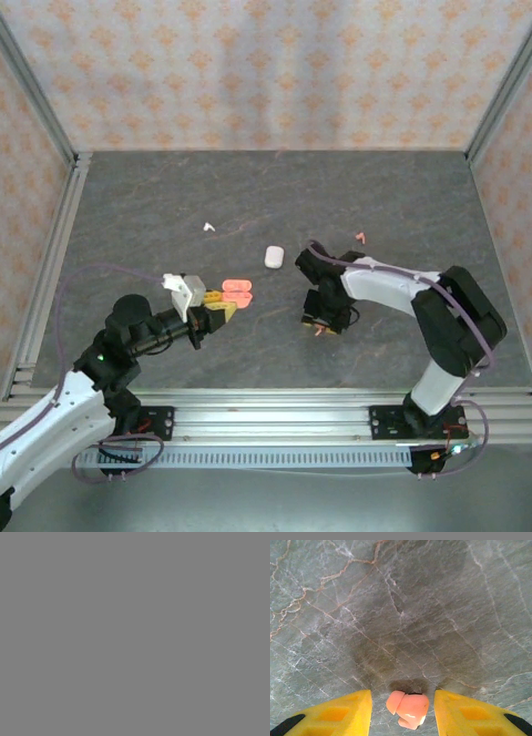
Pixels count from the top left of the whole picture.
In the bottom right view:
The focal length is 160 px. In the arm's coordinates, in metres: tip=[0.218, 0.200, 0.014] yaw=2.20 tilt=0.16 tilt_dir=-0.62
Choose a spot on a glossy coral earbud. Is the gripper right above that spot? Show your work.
Glossy coral earbud: pixel (408, 709)
Where the gripper would land: (403, 696)
Offset right in the image ≈ 0.004 m
Offset up in the image ≈ 0.000 m
Image right, in the arm's axes = (cos(yaw), sin(yaw)) = (cos(2.20), sin(2.20)) = (-0.589, 0.808)
Image up, in the arm's axes = (-sin(yaw), cos(yaw)) = (-0.808, -0.589)
Move = offset right × image right + offset up × image up = 0.004 × (-0.589, 0.808) + 0.000 × (-0.808, -0.589) = (-0.002, 0.003) m
New position = tip + move = (0.218, 0.200) + (-0.002, 0.003) = (0.216, 0.203) m
Length of the move = √((-0.002)² + 0.003²) = 0.004 m
Lined up (within 0.02 m)? 0.004 < 0.02, so yes
